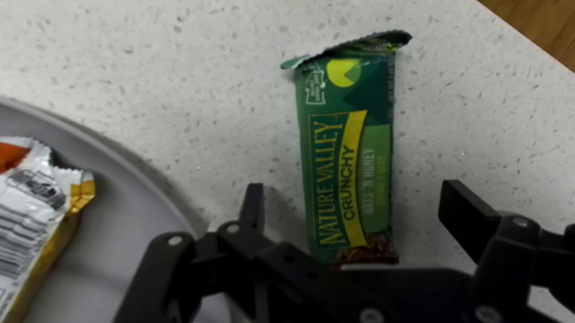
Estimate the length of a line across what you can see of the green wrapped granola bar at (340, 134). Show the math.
Physical size ≈ 10.2 cm
Opposite edges: (332, 262), (346, 41)
Size in the image = √((346 - 332)² + (262 - 41)²) = 221 px
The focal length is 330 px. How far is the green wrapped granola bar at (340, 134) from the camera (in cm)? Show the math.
Depth = focal length · physical size / size in the image = 330 · 10.2 / 221 = 15.2 cm
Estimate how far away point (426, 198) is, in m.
0.181
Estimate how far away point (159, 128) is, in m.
0.156
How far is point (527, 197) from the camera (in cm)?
18.6
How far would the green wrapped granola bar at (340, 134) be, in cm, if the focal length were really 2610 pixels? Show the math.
Depth = focal length · physical size / size in the image = 2610 · 10.2 / 221 = 120.5 cm
